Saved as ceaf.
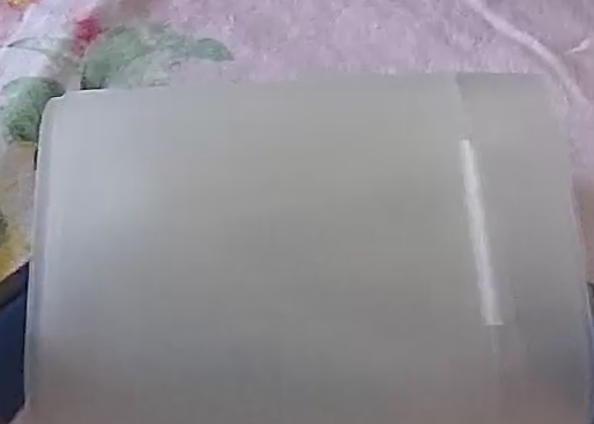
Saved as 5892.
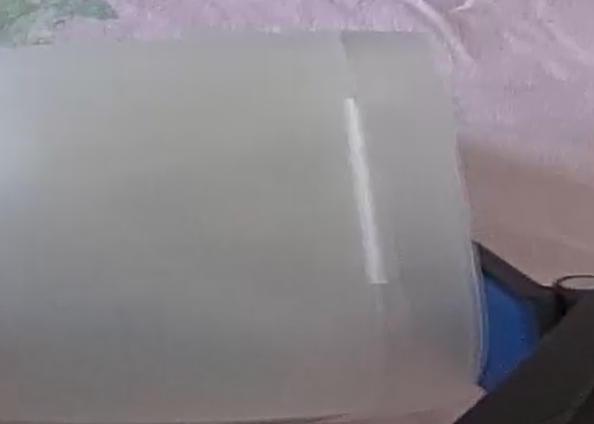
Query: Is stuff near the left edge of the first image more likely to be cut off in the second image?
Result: yes
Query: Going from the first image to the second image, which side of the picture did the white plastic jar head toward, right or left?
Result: left
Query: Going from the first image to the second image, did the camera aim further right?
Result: yes
